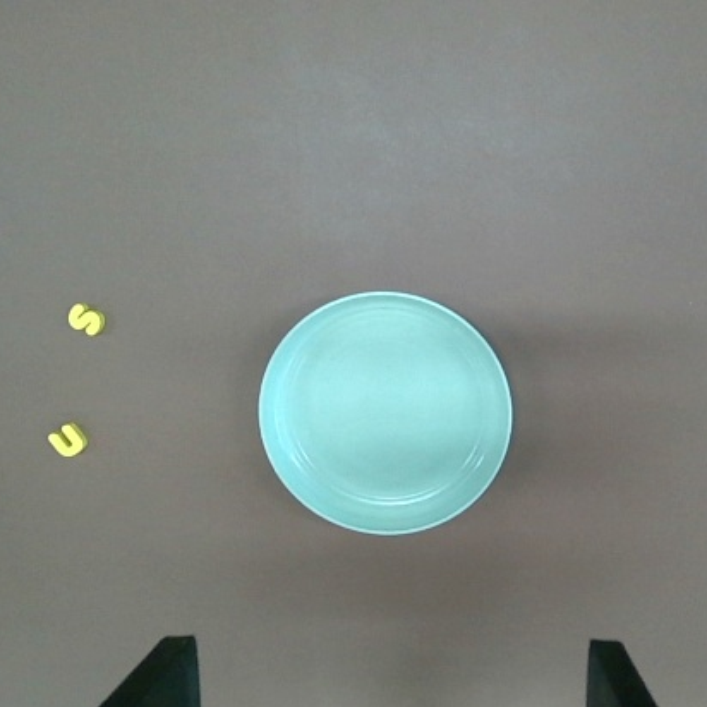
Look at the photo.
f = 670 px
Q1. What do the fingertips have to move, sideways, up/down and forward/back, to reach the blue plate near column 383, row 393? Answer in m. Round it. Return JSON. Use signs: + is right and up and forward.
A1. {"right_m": -0.03, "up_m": 0.03, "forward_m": 0.38}

